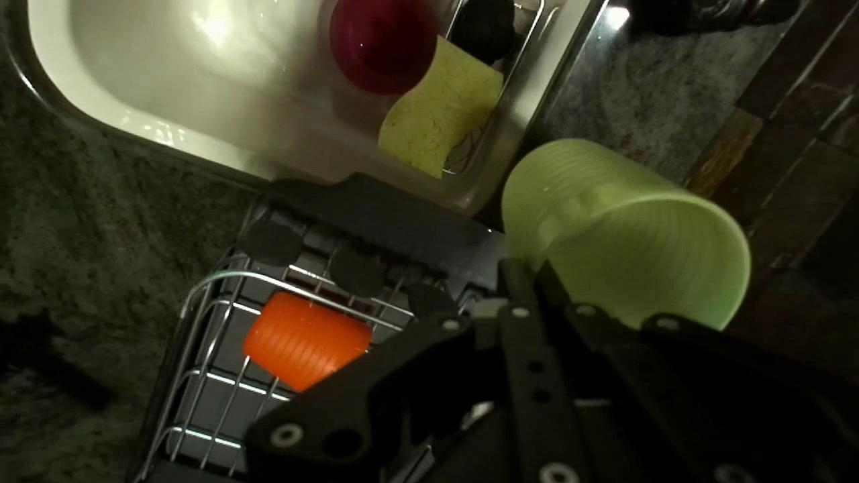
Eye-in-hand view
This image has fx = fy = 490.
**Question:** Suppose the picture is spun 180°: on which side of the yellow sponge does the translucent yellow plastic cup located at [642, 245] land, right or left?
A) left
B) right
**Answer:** A)

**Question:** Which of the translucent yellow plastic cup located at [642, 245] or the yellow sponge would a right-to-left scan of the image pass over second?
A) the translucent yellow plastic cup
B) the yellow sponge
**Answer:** B)

